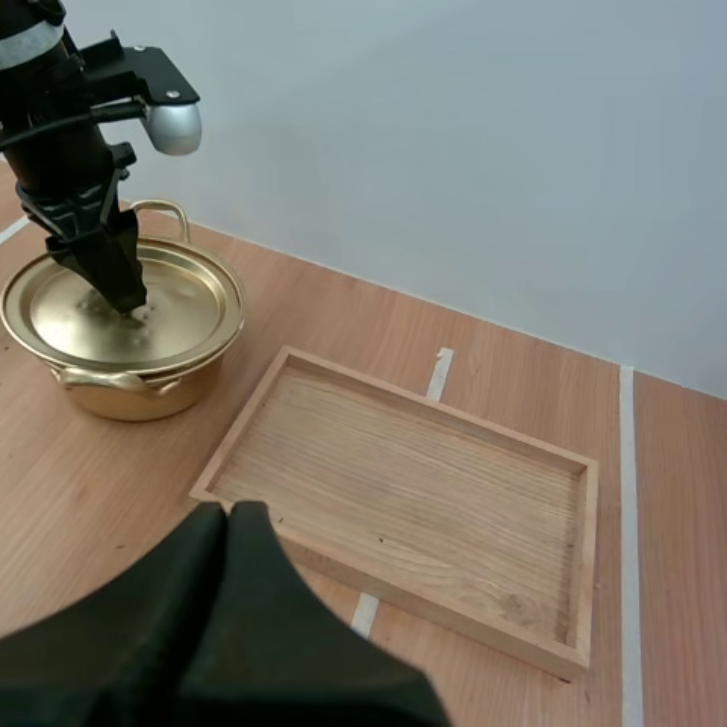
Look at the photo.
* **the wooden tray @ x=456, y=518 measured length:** 25.8 cm
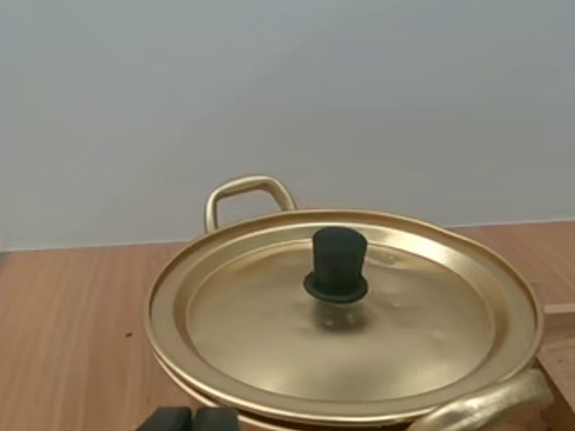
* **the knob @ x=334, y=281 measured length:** 3.2 cm
